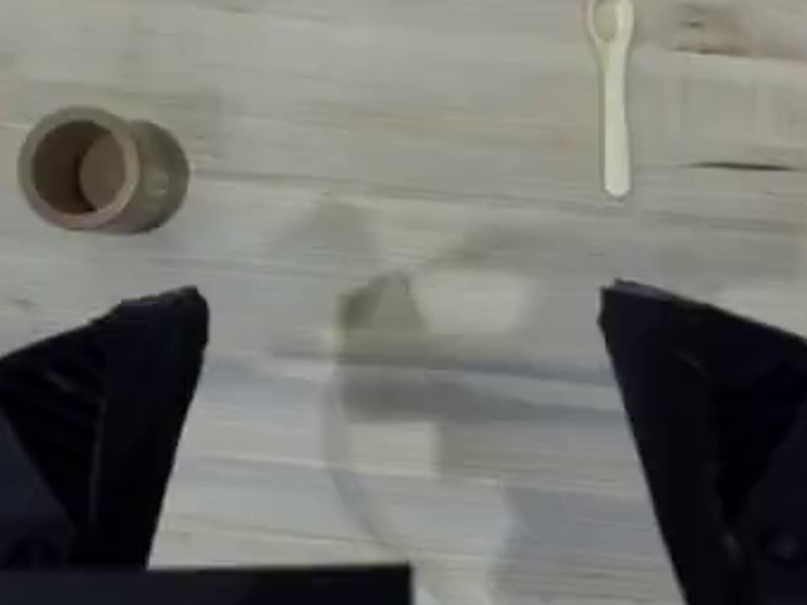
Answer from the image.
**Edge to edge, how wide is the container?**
about 5.5 cm

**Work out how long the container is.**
about 8.1 cm

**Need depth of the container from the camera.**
about 44.2 cm

